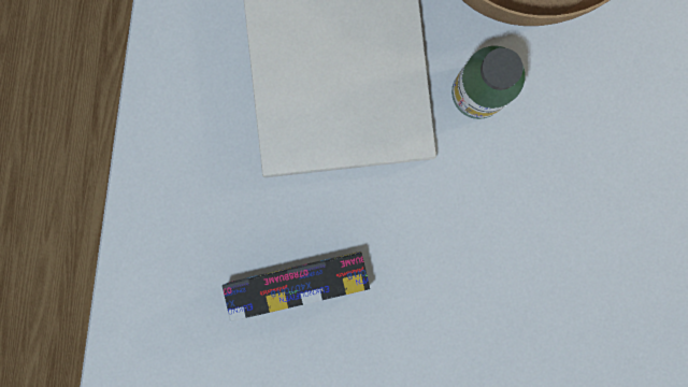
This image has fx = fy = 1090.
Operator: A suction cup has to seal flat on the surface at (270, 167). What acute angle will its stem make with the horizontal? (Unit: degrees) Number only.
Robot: 90
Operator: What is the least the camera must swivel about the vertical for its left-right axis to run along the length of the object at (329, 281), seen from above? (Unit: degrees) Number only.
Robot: 13
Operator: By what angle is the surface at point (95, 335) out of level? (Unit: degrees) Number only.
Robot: 1
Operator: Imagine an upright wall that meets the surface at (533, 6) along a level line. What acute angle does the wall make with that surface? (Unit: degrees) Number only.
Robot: 90
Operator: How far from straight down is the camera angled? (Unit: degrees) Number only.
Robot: 2
